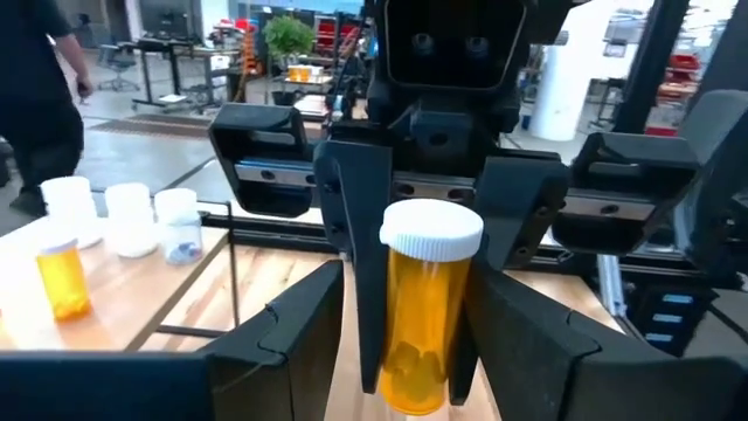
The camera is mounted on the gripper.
### Distance the end effector must still advance to come level with the orange medicine bottle located at (59, 257)?
A) 0.196 m
B) 0.125 m
C) 0.305 m
B) 0.125 m

### Does the orange medicine bottle located at (59, 257) lie left or right of the jaws?
A) left
B) right
A) left

### State the distance between the gripper fingertips and the white cap located at (433, 228).
0.020 m.

